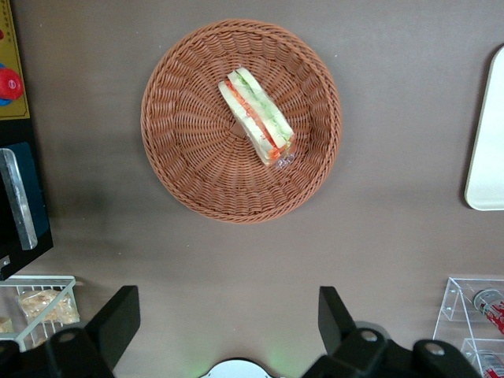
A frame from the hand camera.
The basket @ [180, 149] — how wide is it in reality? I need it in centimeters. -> 29.2 cm or so.
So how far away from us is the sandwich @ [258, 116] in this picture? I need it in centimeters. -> I'd say 39.4 cm.
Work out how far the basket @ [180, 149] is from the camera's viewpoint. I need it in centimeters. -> 50.3 cm or so.
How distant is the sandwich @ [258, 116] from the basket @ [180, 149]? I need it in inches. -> Straight line: 6.7 in.
